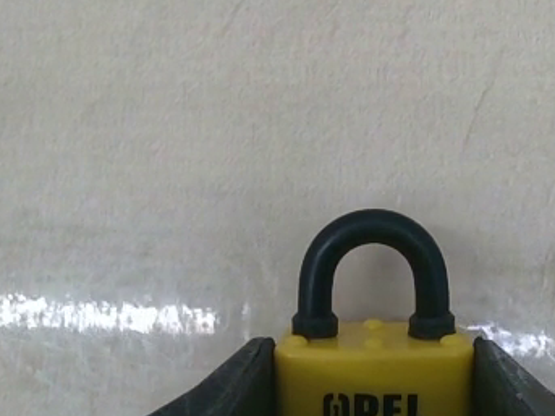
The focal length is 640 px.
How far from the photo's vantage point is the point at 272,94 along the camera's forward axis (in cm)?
18.1

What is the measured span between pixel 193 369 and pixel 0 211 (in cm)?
6.9

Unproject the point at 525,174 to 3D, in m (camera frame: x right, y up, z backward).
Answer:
(0.066, 0.010, -0.165)

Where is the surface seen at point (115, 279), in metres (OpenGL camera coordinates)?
(-0.043, -0.020, -0.180)

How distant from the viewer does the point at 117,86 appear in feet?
0.619

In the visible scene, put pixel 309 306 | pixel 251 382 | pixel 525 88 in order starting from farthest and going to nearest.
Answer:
pixel 525 88, pixel 309 306, pixel 251 382

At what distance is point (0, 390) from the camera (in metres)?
0.180

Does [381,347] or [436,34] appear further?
[436,34]

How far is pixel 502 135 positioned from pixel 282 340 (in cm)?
8.2

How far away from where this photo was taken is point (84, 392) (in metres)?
0.176

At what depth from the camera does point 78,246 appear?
183mm

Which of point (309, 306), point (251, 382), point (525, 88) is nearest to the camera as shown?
point (251, 382)

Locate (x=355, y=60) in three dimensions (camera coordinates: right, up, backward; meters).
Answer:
(0.022, 0.040, -0.178)

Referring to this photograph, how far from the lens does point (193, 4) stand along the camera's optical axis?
0.619 ft

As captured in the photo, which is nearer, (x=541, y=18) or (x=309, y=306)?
(x=309, y=306)

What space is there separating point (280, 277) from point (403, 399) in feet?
0.183

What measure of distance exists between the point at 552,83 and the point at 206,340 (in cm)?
11.7

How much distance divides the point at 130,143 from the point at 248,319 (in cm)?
5.8

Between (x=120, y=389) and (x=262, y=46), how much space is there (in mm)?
101

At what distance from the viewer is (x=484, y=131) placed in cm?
16.9

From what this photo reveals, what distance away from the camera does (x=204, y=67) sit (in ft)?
0.607

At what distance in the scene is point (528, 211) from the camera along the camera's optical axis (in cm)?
16.3
